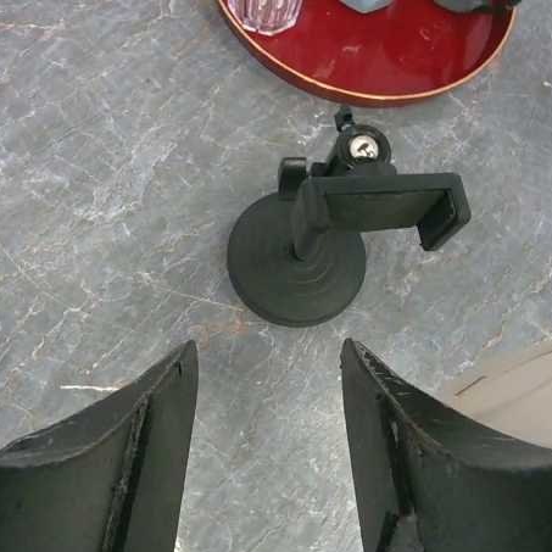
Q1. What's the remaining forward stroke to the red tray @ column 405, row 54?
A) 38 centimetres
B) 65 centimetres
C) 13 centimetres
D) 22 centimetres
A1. A) 38 centimetres

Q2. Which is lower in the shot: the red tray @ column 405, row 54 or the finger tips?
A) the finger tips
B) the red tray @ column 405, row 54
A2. A) the finger tips

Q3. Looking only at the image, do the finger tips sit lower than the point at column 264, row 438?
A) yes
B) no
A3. B) no

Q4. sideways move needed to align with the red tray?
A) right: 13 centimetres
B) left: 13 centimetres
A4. A) right: 13 centimetres

